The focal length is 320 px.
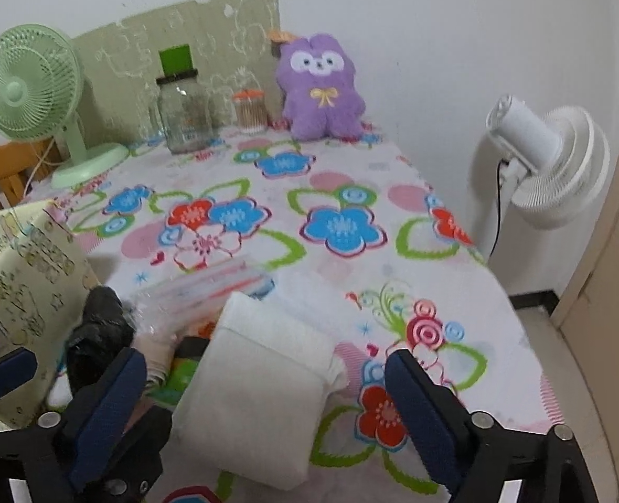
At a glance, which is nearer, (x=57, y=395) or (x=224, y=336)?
(x=224, y=336)

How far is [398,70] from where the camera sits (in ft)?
1.892

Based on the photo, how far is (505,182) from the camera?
0.574m

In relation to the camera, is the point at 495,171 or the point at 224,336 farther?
the point at 495,171

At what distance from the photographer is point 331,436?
15.5 cm

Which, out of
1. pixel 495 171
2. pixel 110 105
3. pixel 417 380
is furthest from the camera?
pixel 495 171

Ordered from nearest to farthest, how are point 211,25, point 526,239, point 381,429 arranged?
point 381,429, point 211,25, point 526,239

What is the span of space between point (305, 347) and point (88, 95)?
0.716m

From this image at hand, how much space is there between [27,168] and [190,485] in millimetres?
865

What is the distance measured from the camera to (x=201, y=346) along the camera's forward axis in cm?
17.6

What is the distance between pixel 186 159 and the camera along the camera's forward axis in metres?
0.483

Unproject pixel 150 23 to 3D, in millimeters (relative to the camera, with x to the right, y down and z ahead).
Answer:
(-293, -459, 462)

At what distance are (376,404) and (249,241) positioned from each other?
18.6 cm

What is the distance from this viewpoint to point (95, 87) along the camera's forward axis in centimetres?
51.7

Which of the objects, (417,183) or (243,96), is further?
(243,96)

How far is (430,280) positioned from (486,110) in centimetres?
61.8

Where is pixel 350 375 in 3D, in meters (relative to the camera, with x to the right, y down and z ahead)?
(0.026, 0.075, 0.186)

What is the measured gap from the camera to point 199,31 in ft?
1.619

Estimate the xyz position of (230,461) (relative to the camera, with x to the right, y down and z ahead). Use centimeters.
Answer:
(-3.1, 8.9, 11.3)

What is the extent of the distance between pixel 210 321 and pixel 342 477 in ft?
0.391

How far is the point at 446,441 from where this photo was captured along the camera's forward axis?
67 mm

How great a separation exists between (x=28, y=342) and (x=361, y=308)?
23.7 cm

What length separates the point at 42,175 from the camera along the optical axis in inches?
22.35
